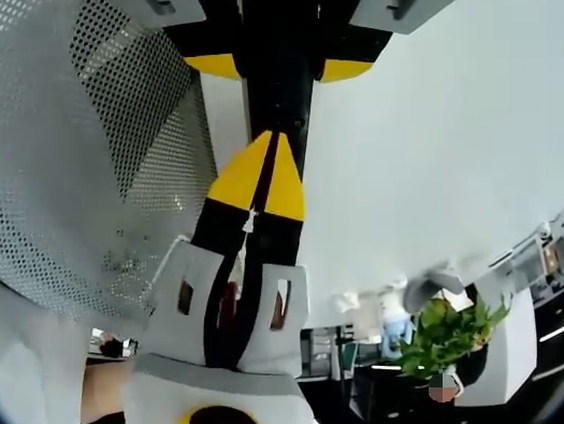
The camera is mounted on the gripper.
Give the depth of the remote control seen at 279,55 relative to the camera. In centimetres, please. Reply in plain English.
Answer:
Relative to the camera, the remote control seen at 279,55 sits at a depth of 9 centimetres.
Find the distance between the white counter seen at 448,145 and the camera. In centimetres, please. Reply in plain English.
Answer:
From the viewpoint of this photo, the white counter seen at 448,145 is 16 centimetres away.
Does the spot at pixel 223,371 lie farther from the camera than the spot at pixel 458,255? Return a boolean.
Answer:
False
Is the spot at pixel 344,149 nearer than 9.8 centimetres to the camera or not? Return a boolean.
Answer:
False
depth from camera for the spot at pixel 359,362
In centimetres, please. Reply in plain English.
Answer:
Measured from the camera, the spot at pixel 359,362 is 491 centimetres away.
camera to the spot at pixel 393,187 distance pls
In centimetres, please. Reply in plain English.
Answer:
The camera is separated from the spot at pixel 393,187 by 21 centimetres.
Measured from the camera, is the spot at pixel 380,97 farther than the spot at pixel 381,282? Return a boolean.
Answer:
False
